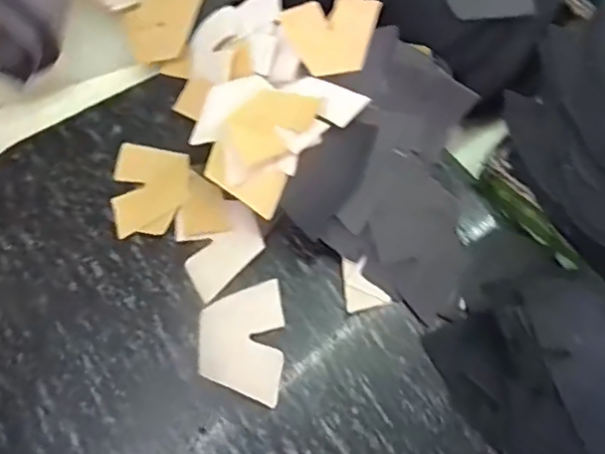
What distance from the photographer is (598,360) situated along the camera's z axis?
324 mm

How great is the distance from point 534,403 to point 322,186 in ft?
0.64

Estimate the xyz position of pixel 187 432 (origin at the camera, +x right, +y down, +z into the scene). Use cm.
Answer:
(-7.1, 12.5, 37.6)

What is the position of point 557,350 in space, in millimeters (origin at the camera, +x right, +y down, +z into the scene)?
(147, 69, 328)

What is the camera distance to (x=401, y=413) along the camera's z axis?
382 millimetres

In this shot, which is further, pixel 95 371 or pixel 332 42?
pixel 332 42

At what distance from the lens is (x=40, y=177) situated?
450mm

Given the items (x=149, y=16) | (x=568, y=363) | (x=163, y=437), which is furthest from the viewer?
(x=149, y=16)

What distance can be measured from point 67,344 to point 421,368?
238 mm

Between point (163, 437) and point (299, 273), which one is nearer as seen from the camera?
point (163, 437)

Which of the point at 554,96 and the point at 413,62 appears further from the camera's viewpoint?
the point at 413,62

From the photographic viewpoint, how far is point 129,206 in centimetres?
43.6

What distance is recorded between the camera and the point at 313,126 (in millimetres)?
410

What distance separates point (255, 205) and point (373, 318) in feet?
0.38

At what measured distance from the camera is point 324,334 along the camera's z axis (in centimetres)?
39.9

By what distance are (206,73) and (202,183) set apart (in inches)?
4.01

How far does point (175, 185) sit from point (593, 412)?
1.034 ft

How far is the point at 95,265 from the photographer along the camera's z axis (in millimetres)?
419

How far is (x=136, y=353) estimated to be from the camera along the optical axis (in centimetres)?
39.7

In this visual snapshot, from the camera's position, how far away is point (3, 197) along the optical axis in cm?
44.1

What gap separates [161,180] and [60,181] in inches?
3.17

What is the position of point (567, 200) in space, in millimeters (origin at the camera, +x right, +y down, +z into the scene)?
(188, -20, 389)

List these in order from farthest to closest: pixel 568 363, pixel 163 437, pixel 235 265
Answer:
pixel 235 265, pixel 163 437, pixel 568 363
